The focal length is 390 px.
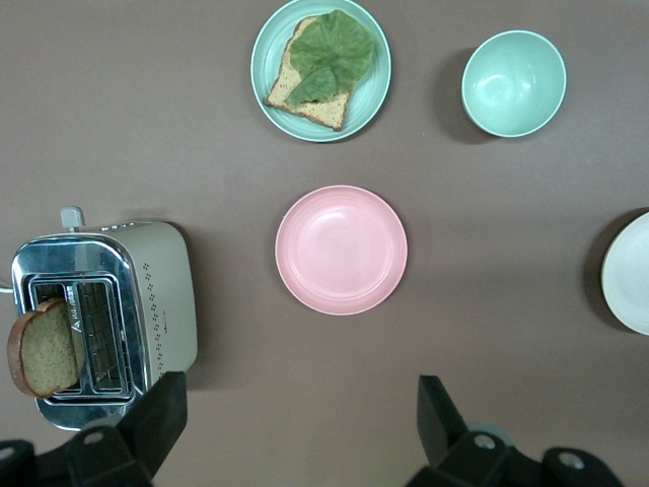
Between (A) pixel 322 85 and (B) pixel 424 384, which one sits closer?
(B) pixel 424 384

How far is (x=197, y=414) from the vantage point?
2.220 ft

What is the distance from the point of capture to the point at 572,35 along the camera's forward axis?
551 millimetres

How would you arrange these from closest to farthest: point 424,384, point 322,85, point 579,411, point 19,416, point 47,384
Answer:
point 424,384 → point 47,384 → point 322,85 → point 579,411 → point 19,416

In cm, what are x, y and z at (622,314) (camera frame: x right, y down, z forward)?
(43.9, 9.9, 58.0)

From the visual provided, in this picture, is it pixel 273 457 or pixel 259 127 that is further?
pixel 273 457

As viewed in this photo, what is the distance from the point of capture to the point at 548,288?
0.608 m

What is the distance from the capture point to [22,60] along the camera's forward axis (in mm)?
599

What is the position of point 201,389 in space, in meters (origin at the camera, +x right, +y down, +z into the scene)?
(-0.216, 0.241, 0.669)

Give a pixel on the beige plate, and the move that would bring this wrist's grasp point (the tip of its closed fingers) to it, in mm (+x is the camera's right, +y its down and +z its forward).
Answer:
(628, 273), offset (454, -25, 411)

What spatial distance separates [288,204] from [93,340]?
0.321 metres

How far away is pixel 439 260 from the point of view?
612 millimetres

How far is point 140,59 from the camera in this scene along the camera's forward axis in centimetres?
59.0

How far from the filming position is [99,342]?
1.610ft

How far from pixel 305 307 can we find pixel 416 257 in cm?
19.4

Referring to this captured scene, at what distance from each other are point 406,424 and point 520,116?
51.5 centimetres

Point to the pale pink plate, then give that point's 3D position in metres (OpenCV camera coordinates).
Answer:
[341,250], at (0.021, 0.003, 0.616)

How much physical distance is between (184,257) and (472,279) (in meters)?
0.447

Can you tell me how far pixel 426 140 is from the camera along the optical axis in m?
0.585
